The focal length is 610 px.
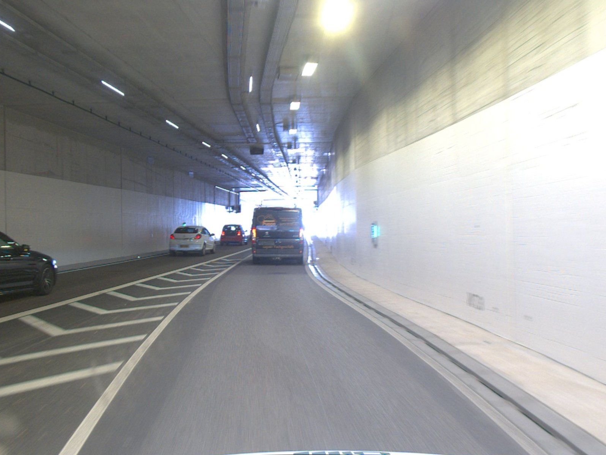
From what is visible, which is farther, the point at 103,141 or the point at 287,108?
the point at 103,141

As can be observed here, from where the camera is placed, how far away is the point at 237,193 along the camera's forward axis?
6677 centimetres

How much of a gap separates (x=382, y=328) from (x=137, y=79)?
390 inches

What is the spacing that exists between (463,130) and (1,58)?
10.2 meters

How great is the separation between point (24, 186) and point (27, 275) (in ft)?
27.5

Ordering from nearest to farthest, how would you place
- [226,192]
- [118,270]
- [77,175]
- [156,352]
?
[156,352], [118,270], [77,175], [226,192]

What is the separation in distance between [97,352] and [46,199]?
1535 cm

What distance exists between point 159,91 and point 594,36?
43.3ft

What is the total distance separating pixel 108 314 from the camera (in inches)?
417

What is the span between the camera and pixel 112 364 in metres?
6.71

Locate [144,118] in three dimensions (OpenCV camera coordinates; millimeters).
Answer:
(-5201, -3409, 20051)

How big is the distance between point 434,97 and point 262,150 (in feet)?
65.3

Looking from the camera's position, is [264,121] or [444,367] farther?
[264,121]

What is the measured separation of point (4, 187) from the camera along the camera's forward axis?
1854cm

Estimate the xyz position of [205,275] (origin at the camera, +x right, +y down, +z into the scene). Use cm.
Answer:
(-308, 142, 1926)

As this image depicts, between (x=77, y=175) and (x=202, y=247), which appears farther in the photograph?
(x=202, y=247)

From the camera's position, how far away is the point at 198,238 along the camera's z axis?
95.9 feet

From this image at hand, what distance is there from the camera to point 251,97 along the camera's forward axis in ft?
59.1

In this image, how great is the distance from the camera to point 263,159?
115 feet

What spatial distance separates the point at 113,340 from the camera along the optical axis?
8204 mm

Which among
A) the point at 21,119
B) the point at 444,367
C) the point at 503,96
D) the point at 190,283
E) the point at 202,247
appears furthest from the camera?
the point at 202,247

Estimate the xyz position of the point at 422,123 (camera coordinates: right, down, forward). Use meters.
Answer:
(2.27, -1.89, 11.62)

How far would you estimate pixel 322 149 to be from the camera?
3062 centimetres
